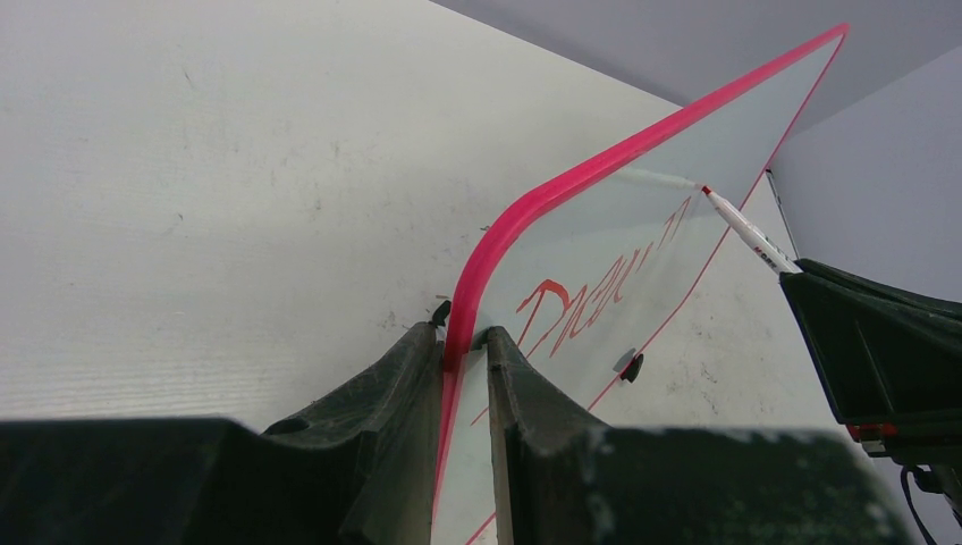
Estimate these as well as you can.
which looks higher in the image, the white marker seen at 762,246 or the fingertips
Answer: the white marker seen at 762,246
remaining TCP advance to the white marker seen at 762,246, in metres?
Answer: approx. 0.105 m
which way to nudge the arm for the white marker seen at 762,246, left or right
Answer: right
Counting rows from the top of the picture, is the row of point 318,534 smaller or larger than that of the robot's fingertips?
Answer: larger
